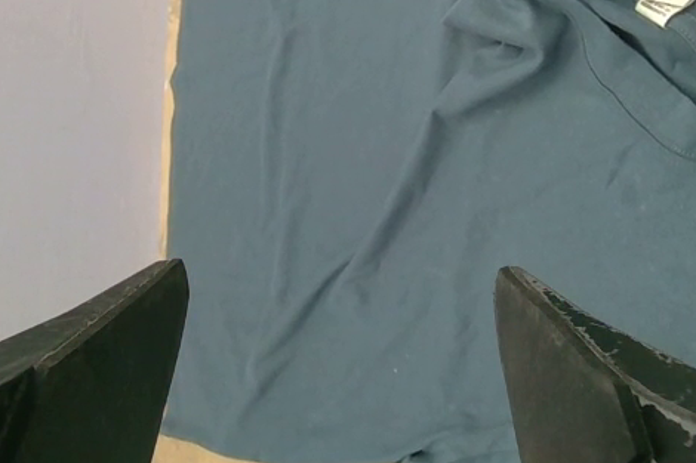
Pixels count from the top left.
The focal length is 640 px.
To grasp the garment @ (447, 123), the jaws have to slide right.
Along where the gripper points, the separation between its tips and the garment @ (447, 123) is 21.1 centimeters.
